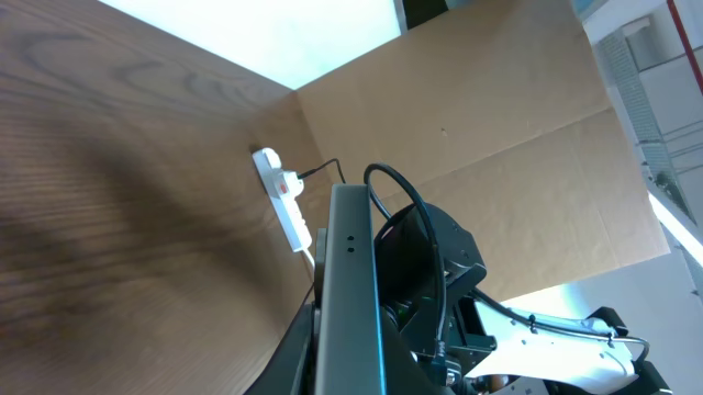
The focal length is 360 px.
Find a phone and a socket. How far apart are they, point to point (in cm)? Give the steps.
Phone: pixel (350, 273), depth ~ 8.7 cm
Socket: pixel (283, 200), depth ~ 68.0 cm
Gap in the image plane ~ 13.4 cm
Depth gap = 68.0 - 8.7 = 59.3 cm
Distance = sqrt(gap in the image plane**2 + depth gap**2) = sqrt(13.4**2 + 59.3**2) = 60.8 cm
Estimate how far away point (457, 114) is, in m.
0.986
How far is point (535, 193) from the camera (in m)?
0.961
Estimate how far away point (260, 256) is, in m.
0.578
